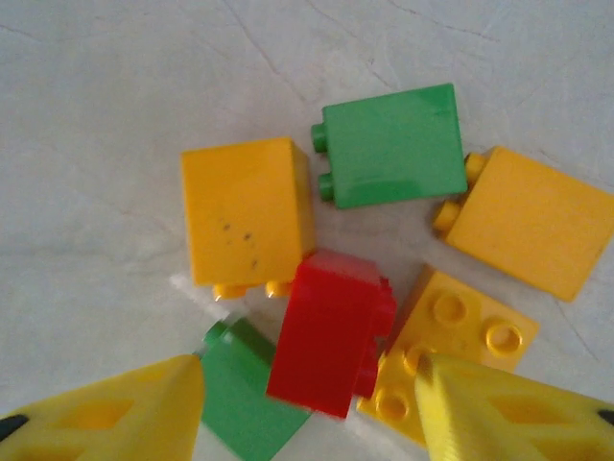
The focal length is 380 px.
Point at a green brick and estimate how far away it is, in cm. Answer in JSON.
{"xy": [389, 144], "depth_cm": 10.9}
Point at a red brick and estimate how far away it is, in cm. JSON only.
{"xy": [331, 331], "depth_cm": 8.3}
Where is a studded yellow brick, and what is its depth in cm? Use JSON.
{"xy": [460, 331], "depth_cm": 10.6}
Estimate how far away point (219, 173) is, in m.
0.10
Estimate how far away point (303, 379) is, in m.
0.09
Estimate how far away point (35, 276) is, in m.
0.15
